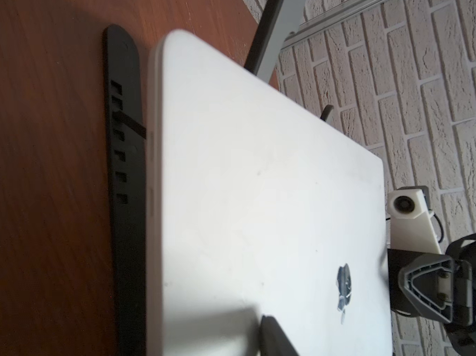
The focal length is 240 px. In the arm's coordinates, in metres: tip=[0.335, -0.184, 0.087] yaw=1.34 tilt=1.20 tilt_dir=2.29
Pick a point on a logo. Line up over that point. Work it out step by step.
Logo: at (344, 272)
Spot straight below the gripper: (101, 318)
Offset right in the image ≈ 0.100 m
Offset up in the image ≈ 0.025 m
Image right, in the arm's axes = (cos(yaw), sin(yaw)) = (cos(1.34), sin(1.34)) = (0.229, 0.973)
Image up, in the arm's axes = (-sin(yaw), cos(yaw)) = (-0.973, 0.229)
Move = offset right * image right + offset up * image up = 0.100 * (0.229, 0.973) + 0.025 * (-0.973, 0.229) = (-0.001, 0.103) m
New position = tip + move = (0.335, -0.184) + (-0.001, 0.103) = (0.334, -0.081) m
Length of the move = sqrt((-0.001)^2 + 0.103^2) = 0.103 m
Lined up before moving (within 0.02 m)? 0.103 >= 0.02, so no
